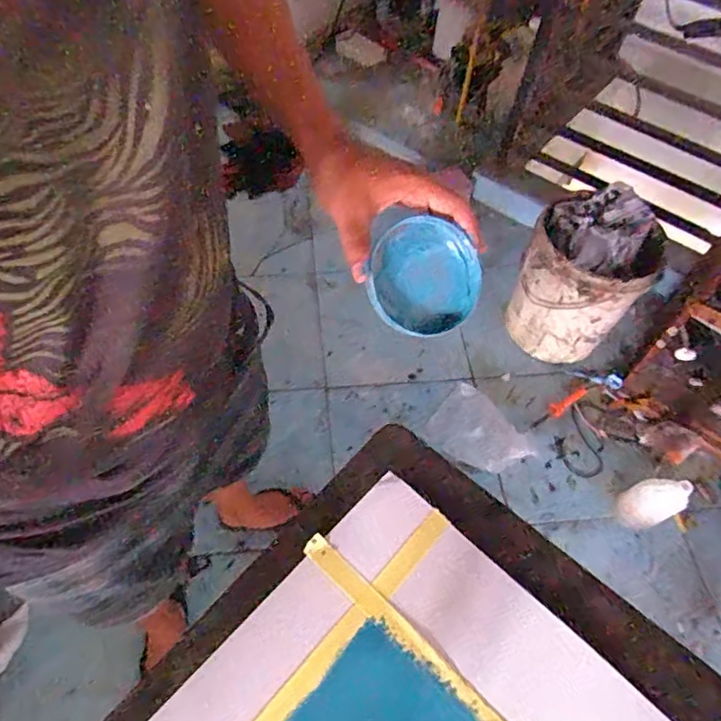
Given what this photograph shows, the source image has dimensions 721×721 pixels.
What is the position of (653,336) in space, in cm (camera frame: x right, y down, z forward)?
(77.6, -6.5, 146.4)

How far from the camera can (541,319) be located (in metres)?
1.39

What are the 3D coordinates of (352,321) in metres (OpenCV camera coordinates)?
(-0.022, -0.113, 1.587)

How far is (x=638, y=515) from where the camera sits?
3.948 feet

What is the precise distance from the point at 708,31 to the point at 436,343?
0.99 m

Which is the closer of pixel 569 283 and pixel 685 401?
pixel 569 283

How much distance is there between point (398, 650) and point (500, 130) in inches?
69.18

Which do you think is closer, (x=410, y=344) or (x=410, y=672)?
(x=410, y=672)

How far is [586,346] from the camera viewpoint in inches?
56.44

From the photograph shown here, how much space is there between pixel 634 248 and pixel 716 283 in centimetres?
23.5

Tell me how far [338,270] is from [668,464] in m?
1.03

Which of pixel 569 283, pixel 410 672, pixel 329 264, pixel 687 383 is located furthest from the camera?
pixel 329 264

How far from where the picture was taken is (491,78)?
1874mm

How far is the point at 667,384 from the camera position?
143.2 cm

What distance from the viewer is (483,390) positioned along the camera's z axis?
1489 mm

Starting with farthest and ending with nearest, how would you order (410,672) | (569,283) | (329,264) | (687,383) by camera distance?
(329,264) > (687,383) > (569,283) > (410,672)

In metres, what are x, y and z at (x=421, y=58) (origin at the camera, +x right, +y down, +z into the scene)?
(0.236, -1.157, 2.085)

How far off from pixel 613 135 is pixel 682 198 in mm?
286

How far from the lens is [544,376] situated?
5.086ft

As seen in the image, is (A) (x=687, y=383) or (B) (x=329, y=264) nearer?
(A) (x=687, y=383)

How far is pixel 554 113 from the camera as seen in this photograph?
1.71 meters

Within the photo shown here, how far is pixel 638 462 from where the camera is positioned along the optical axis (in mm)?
1338

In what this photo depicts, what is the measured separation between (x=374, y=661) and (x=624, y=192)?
121.4cm
